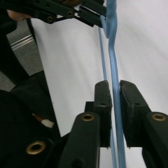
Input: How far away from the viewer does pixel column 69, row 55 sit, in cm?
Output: about 31.0 cm
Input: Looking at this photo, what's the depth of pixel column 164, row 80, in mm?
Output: about 225 mm
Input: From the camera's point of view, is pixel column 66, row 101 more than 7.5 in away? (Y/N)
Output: Y
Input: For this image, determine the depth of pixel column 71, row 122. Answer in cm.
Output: about 24.4 cm
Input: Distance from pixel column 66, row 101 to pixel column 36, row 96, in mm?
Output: about 162 mm
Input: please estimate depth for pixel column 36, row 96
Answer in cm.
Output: about 40.0 cm
